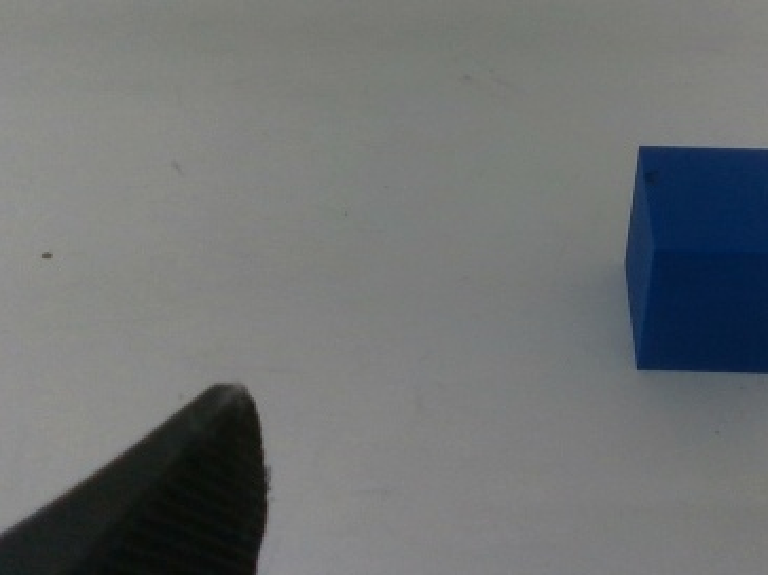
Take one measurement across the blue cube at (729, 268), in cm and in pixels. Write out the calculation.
Physical span ≈ 7.0 cm
Endpoints: (727, 370), (732, 148)
Span in pixels = √((732 - 727)² + (370 - 148)²) = 222 px
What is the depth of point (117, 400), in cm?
29.2
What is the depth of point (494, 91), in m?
0.43
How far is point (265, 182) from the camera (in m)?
0.38
